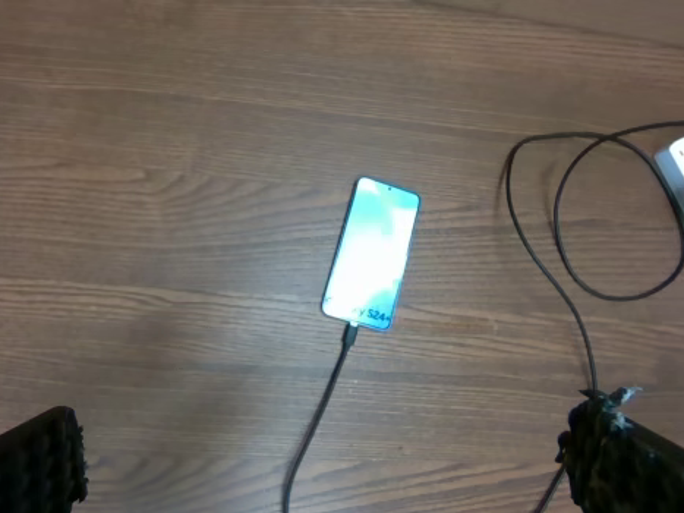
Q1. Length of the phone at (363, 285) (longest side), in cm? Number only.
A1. 15.5

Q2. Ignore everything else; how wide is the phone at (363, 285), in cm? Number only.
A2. 7.5

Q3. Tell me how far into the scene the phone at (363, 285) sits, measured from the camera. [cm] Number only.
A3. 50.6

